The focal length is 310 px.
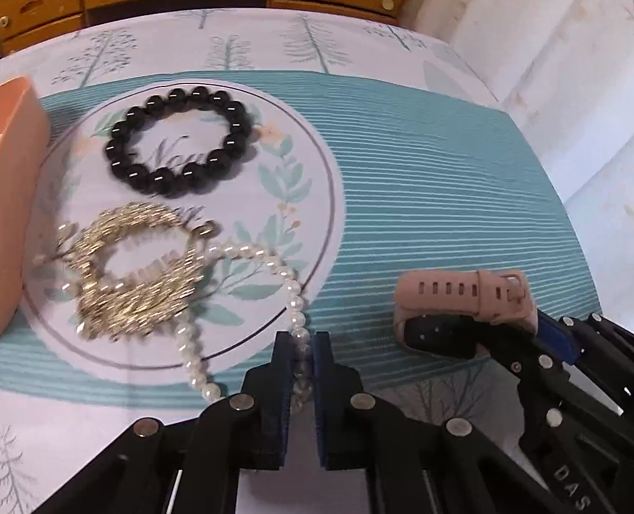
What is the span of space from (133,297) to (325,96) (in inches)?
7.40

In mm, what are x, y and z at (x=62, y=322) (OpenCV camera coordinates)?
(-121, 32, 111)

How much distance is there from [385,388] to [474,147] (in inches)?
8.08

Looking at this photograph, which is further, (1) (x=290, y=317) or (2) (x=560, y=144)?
(2) (x=560, y=144)

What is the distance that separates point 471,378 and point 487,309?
0.207 feet

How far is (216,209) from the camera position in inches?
6.04

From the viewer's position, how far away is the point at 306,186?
0.561 ft

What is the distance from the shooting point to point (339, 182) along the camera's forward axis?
177 millimetres

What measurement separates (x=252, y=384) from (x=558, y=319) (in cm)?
21.0

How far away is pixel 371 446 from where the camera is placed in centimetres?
6.4

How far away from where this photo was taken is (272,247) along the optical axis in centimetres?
15.1

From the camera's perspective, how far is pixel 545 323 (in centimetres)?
11.2

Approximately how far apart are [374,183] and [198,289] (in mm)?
116

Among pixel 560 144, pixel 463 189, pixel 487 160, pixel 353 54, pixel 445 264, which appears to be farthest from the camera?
pixel 560 144

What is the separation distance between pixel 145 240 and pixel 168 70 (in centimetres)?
15.9

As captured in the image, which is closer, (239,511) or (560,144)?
(239,511)

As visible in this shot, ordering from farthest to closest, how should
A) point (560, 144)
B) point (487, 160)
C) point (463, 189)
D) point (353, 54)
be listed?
point (560, 144)
point (353, 54)
point (487, 160)
point (463, 189)

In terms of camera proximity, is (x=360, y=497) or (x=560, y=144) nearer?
(x=360, y=497)

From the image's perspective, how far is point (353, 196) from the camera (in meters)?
0.174

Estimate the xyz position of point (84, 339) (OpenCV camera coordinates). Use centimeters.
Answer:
(-10.6, 3.8, 11.1)

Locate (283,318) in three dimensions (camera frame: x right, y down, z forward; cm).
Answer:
(-1.5, 2.7, 13.7)

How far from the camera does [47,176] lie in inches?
5.46

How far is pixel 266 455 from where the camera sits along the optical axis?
6.3cm
